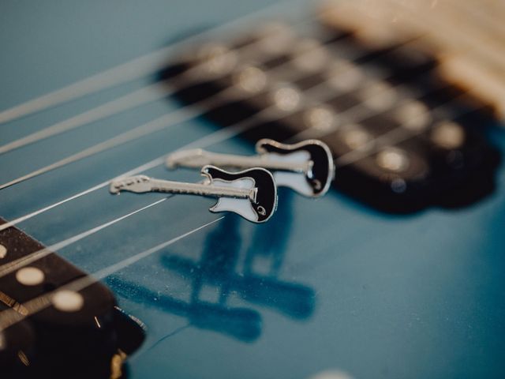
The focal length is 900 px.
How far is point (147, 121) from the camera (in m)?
0.18
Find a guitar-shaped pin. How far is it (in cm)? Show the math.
Position in the image: (276, 159)
Edges: (169, 155), (333, 168)
Span in pixels = √((333 - 169)² + (168 - 155)²) = 165 px
Physical span ≈ 2.9 cm
Distance = focal length × physical span / span in pixels = 900 × 2.9 / 165 = 15.8 cm
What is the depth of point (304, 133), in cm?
17.7
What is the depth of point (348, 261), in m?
0.16
